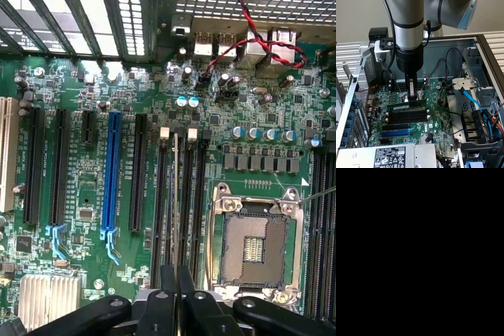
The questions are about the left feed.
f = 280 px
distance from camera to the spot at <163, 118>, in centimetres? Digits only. 22.2
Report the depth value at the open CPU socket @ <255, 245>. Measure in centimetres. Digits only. 22.4
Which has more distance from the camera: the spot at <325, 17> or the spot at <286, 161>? spot at <286, 161>
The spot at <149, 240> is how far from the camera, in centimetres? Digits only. 21.9
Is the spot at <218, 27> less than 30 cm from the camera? yes
